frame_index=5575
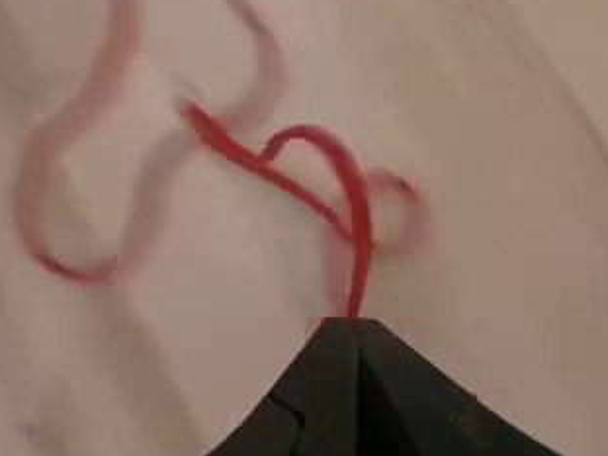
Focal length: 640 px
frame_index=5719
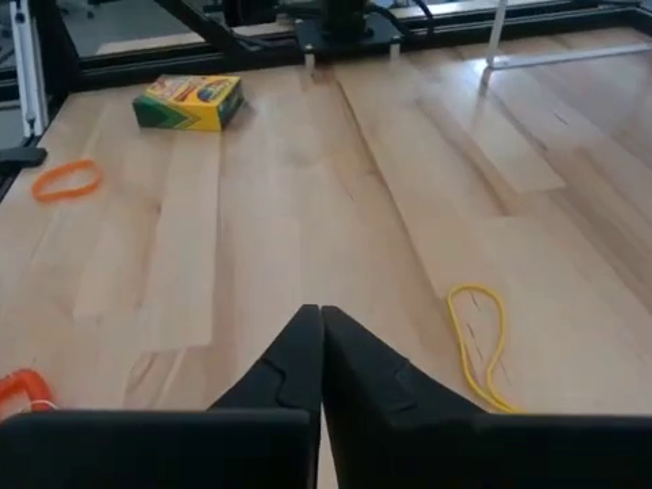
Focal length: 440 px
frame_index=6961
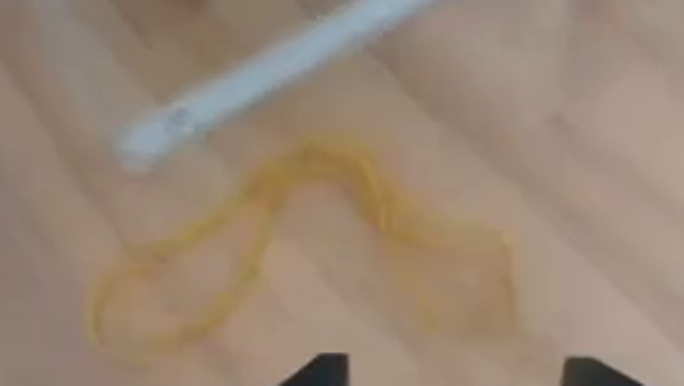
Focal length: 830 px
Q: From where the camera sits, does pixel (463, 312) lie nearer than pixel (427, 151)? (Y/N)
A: Y.
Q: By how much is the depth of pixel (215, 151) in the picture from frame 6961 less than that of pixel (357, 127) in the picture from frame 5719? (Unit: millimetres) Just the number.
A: 189
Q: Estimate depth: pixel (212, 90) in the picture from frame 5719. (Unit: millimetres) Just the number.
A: 451
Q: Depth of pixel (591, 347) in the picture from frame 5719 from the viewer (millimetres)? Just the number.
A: 251
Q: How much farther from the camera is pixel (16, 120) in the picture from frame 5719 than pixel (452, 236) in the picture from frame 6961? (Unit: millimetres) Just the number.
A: 292
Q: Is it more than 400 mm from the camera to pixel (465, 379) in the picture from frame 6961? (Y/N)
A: N.
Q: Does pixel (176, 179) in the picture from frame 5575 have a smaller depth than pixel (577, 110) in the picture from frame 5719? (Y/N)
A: Y.
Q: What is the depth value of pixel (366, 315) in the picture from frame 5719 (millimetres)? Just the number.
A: 268
